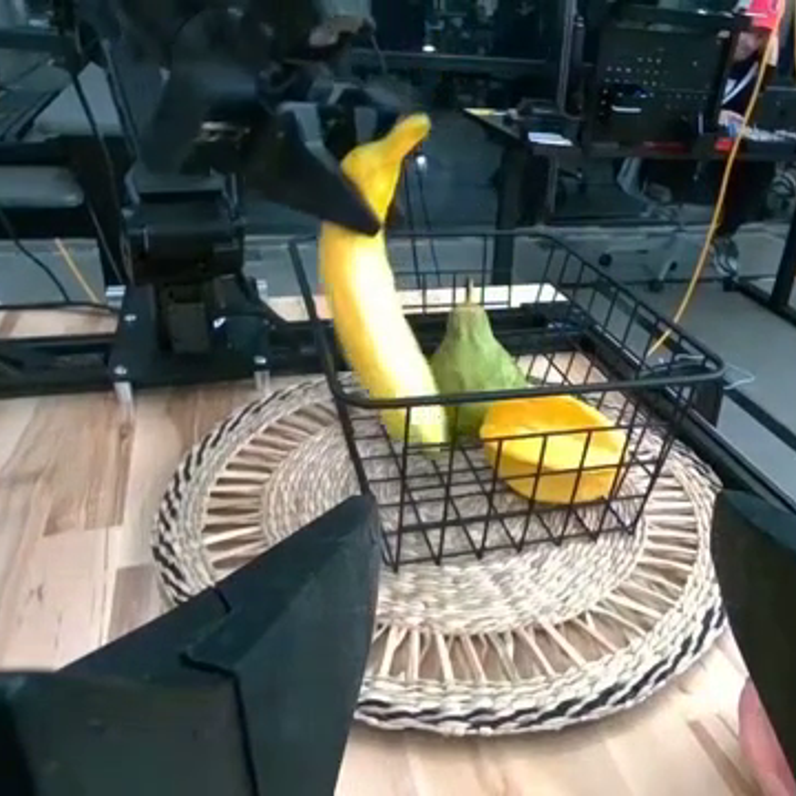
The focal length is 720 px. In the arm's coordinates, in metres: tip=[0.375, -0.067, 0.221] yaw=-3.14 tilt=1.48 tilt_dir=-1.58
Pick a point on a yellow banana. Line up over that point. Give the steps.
Yellow banana: at (383, 357)
Where the gripper would land: below the image
Gap right in the image ≈ -0.061 m
Gap up in the image ≈ 0.265 m
Image right, in the arm's axes = (cos(yaw), sin(yaw)) = (cos(-3.14), sin(-3.14)) = (-1.000, -0.002)
Image up, in the arm's axes = (-sin(yaw), cos(yaw)) = (0.002, -1.000)
Move = gap right * image right + gap up * image up = -0.061 * (-1.000, -0.002) + 0.265 * (0.002, -1.000) = (0.062, -0.265) m
Goal = tip + move = (0.375, -0.067) + (0.062, -0.265) = (0.437, -0.332) m
Distance to move = sqrt(0.062^2 + (-0.265)^2) = 0.272 m
Lined up already (within 0.02 m)? 0.272 >= 0.02, so no
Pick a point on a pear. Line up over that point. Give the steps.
Pear: at (472, 363)
Where the gripper would land: below the image
Gap right in the image ≈ -0.012 m
Gap up in the image ≈ 0.382 m
Image right, in the arm's axes = (cos(yaw), sin(yaw)) = (cos(-3.14), sin(-3.14)) = (-1.000, -0.002)
Image up, in the arm's axes = (-sin(yaw), cos(yaw)) = (0.002, -1.000)
Move = gap right * image right + gap up * image up = -0.012 * (-1.000, -0.002) + 0.382 * (0.002, -1.000) = (0.013, -0.382) m
Goal = tip + move = (0.375, -0.067) + (0.013, -0.382) = (0.388, -0.449) m
Distance to move = sqrt(0.013^2 + (-0.382)^2) = 0.382 m
Lined up already (within 0.02 m)? 0.382 >= 0.02, so no
